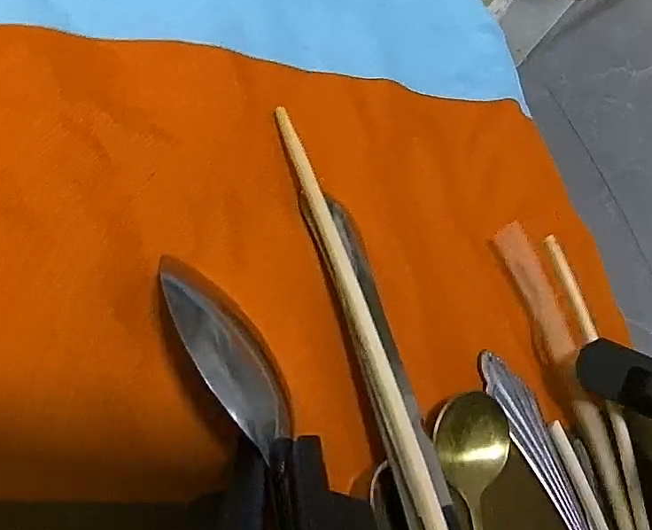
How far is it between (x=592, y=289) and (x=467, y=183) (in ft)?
0.26

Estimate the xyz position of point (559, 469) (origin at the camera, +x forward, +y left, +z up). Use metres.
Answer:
(0.159, -0.078, -0.065)

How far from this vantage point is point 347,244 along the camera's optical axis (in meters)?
0.16

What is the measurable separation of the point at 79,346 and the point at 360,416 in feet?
0.24

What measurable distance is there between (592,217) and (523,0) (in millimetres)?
341

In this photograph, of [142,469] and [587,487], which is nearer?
[142,469]

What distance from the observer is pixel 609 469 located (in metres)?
0.16

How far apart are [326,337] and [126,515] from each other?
71 mm

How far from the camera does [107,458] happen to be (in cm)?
10.4

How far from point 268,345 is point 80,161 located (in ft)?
0.24

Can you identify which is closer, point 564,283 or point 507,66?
point 564,283

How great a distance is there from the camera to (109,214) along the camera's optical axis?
0.443 feet

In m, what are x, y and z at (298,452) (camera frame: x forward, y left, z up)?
(0.107, 0.005, -0.038)

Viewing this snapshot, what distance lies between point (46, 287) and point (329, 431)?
78mm

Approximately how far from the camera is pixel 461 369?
0.17 m

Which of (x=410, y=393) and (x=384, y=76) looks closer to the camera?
(x=410, y=393)

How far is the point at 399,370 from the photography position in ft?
0.47

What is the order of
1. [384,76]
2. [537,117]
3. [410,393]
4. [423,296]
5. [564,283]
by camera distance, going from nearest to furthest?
[410,393] → [423,296] → [564,283] → [384,76] → [537,117]

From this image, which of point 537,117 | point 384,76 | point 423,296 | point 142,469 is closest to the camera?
point 142,469

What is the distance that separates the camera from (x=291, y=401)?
0.13 meters

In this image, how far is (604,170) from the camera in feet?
2.31

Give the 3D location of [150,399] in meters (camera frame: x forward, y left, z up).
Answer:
(0.116, 0.039, -0.030)

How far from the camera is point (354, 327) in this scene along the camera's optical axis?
147 mm
